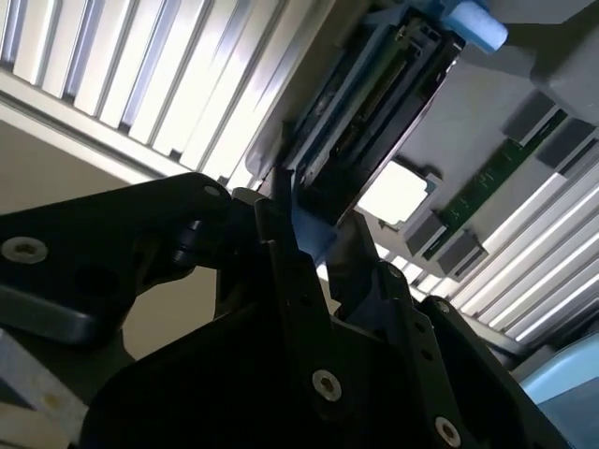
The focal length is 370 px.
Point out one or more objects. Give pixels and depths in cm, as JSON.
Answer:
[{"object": "disk", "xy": [374, 103], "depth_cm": 11.4}]

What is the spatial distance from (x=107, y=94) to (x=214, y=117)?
0.248 ft

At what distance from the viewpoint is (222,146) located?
0.908 ft

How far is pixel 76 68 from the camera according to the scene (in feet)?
0.815

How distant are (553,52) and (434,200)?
174 millimetres

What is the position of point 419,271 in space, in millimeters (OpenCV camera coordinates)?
(110, 40, 338)

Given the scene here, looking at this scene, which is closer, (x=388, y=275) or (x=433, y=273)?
(x=388, y=275)

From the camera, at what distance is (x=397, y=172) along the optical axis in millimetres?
266

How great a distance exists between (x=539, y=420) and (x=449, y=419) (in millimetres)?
29

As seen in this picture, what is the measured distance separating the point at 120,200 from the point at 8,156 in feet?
0.886

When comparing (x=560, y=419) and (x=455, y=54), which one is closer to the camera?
(x=455, y=54)

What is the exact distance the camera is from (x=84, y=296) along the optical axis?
0.201 ft

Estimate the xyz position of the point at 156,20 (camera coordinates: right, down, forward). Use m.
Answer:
(-0.091, -0.132, 0.233)

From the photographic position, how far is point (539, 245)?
32.5 cm

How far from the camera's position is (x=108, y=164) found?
11.08 inches

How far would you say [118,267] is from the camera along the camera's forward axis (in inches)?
2.70

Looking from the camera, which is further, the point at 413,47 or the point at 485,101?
the point at 485,101

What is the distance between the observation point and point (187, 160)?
0.282 m
